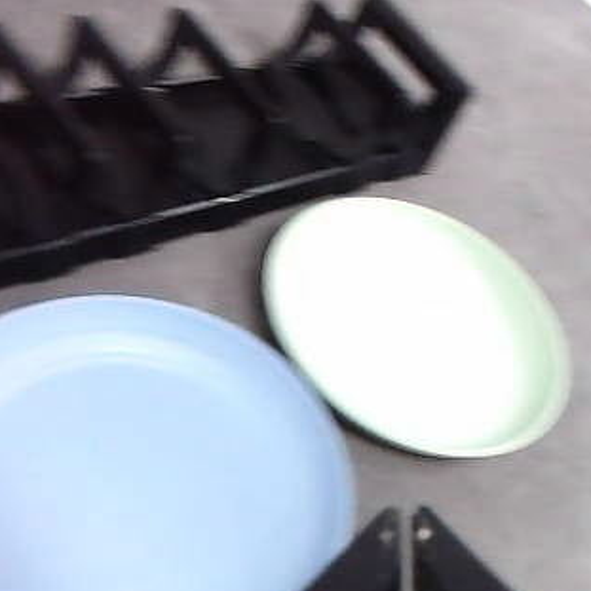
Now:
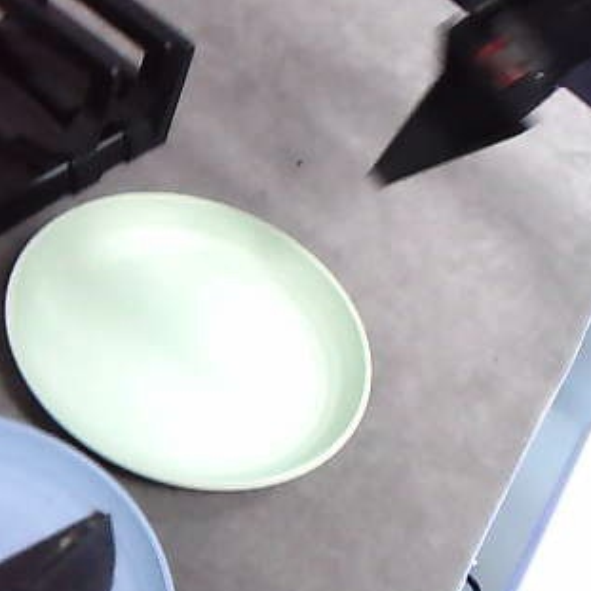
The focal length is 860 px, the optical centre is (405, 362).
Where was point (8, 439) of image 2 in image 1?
[249, 354]
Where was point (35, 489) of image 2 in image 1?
[258, 400]
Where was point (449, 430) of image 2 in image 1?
out of view
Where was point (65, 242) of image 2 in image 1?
[328, 224]
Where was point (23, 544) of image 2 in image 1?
[238, 441]
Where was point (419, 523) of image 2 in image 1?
[577, 542]
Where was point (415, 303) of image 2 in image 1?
out of view
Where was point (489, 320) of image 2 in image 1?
out of view
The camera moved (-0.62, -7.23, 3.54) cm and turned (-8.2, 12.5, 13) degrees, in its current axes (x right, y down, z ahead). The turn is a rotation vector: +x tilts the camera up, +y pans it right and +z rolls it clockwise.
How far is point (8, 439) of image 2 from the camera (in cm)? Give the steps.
Match in image 1: (249, 354)
Lens distortion: small
Without the rotation = (249, 354) rotated by (8.2, -12.5, -13) degrees = (31, 286)
Shift in y = 286 - 439 = -153 px
Pixels from centre = 286 - 362 = -76 px
Depth = (focal length * move down - pixels from centre * move ahead) / shift = (860 * (-7.23) - (-76) * 3.54) / (-153) = (-6217.8 - (-269.04)) / (-153) = -5948.76 / (-153) = 38.9 cm
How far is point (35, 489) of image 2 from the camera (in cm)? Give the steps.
Match in image 1: (258, 400)
Lens distortion: small
Without the rotation = (258, 400) rotated by (8.2, -12.5, -13) degrees = (54, 332)
Shift in y = 332 - 489 = -157 px
Pixels from centre = 332 - 362 = -30 px
Depth = (focal length * move down - pixels from centre * move ahead) / shift = (860 * (-7.23) - (-30) * 3.54) / (-157) = (-6217.8 - (-106.2)) / (-157) = -6111.6 / (-157) = 38.9 cm
